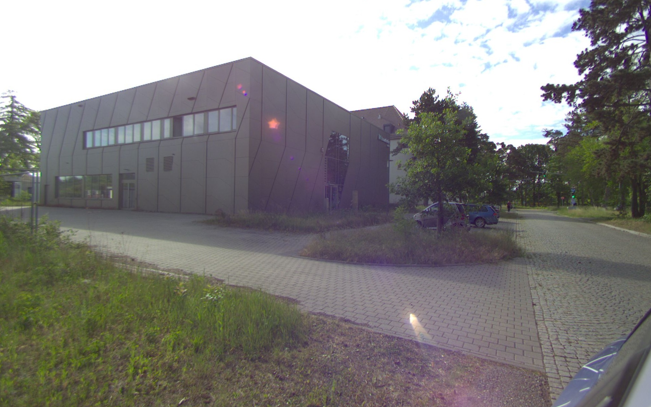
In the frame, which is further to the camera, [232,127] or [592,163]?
[592,163]

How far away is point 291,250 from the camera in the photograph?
31.3ft

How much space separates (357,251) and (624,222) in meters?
26.4

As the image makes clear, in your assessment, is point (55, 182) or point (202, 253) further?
point (55, 182)

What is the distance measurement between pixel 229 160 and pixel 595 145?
108 ft

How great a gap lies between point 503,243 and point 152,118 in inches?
1030

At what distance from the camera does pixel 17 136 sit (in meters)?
65.5

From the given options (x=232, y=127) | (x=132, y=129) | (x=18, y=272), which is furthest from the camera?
(x=132, y=129)

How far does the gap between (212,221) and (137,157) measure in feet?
48.8

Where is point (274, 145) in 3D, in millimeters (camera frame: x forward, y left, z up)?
(23691, 3619, 3907)

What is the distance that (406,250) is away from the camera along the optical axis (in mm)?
8480

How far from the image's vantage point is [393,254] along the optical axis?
826cm

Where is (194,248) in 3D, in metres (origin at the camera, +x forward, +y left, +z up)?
(9.49, 3.67, -1.23)

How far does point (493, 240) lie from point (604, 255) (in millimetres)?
3077

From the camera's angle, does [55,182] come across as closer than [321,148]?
No

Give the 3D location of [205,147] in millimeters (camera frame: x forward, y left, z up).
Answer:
(23369, 8312, 3733)

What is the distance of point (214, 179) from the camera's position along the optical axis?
23009 millimetres

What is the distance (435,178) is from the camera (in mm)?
11902

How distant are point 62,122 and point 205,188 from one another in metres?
21.9

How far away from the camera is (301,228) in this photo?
14.6 metres

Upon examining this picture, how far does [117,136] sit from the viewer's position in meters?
29.4

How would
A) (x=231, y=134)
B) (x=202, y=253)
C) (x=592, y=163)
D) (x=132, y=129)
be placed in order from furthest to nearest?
(x=592, y=163), (x=132, y=129), (x=231, y=134), (x=202, y=253)

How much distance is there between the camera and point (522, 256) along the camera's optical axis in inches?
395
